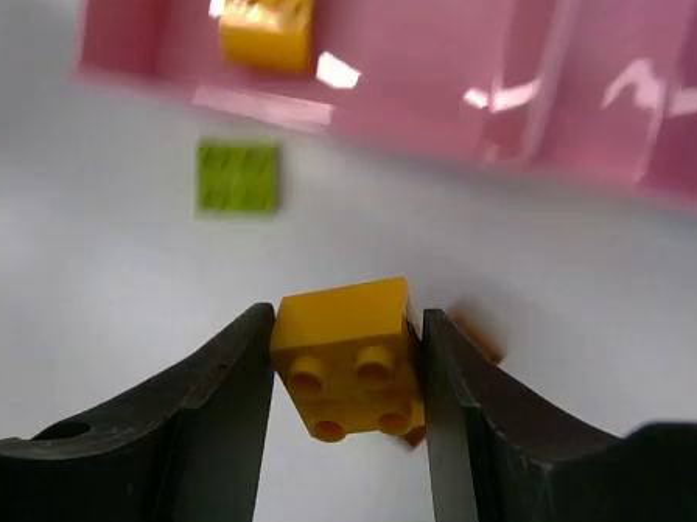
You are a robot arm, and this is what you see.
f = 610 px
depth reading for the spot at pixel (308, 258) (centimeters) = 27.7
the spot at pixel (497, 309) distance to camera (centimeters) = 28.0
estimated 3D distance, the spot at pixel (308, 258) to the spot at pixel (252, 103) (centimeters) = 7.2
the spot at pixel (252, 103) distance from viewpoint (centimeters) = 26.0
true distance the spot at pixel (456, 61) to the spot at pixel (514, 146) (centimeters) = 6.6
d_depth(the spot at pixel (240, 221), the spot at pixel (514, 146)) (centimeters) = 6.7
